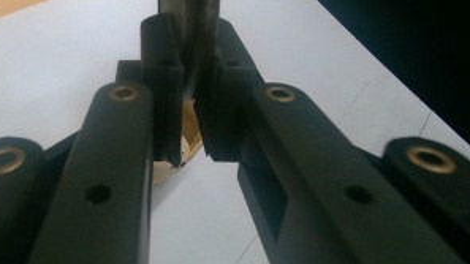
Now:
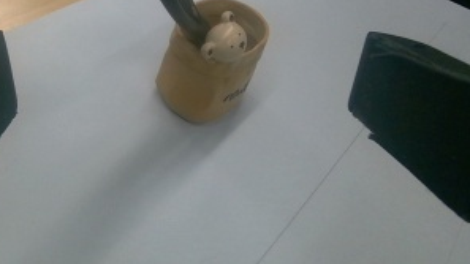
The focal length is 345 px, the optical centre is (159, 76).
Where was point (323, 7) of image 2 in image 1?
[268, 53]
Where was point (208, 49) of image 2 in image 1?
hidden
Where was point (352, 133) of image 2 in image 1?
hidden
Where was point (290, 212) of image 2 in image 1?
out of view
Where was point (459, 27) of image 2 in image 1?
[378, 89]
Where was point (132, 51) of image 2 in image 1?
[62, 94]
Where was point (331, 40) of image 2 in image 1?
hidden
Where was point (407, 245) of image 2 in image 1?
out of view
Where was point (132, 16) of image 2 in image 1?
[68, 44]
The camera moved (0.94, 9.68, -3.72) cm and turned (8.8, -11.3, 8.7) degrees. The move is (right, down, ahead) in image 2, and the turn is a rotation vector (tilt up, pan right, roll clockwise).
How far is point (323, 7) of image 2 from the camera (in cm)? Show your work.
Same point in image 1: (268, 53)
Lens distortion: small
Without the rotation = (268, 53) rotated by (-8.8, 11.3, -8.7) degrees = (347, 83)
Disparity in y = 83 - 7 = 76 px
Pixels from centre = 83 - 76 = 7 px
Depth = (focal length * move down - pixels from centre * move ahead) / disparity = (345 * 9.68 - 7 * (-3.72)) / 76 = (3339.6 - (-26.04)) / 76 = 3365.64 / 76 = 44.3 cm
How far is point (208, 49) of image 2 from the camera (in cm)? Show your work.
Same point in image 1: hidden, so can't triangulate
Depth ≈ 22.3 cm
